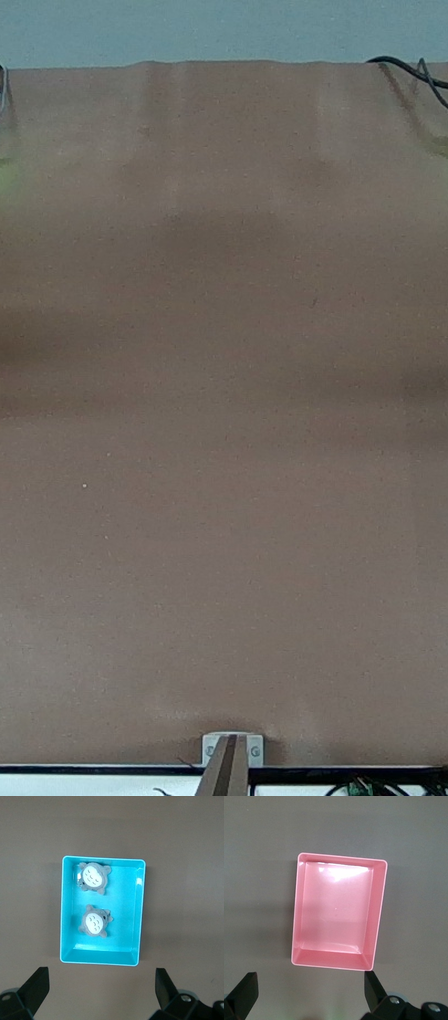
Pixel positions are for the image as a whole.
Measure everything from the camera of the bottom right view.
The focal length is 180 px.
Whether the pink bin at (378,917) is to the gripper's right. Yes.
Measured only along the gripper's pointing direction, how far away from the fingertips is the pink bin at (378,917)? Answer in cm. About 35 centimeters.
